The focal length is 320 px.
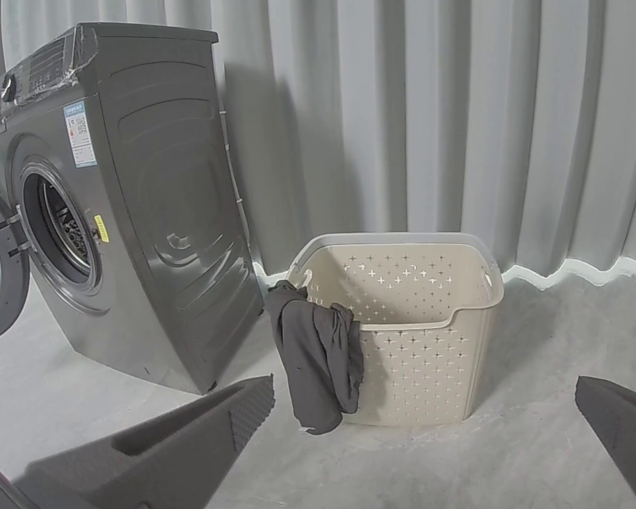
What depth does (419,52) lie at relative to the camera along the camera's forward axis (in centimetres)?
74.7

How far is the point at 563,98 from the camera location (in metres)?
0.650

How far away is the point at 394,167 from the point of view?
0.939m

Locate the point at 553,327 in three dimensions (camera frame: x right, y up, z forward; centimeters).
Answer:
(66.6, -23.5, 75.7)

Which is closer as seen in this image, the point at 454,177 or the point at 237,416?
the point at 237,416

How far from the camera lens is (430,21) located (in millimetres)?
670

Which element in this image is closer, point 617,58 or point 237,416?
point 237,416

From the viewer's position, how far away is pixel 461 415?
59.6cm

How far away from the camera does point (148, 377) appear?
86.0 cm

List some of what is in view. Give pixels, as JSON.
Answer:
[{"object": "basket", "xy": [418, 325]}]

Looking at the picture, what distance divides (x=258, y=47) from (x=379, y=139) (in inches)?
18.92

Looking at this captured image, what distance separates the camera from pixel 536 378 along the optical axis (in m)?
0.642

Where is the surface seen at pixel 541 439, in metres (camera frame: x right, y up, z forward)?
(0.434, -0.412, 0.514)

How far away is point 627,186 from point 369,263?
87.5 centimetres

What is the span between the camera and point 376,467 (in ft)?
1.922

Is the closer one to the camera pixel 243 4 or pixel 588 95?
pixel 588 95

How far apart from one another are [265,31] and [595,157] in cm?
112.8

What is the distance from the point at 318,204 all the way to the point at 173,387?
0.686 m
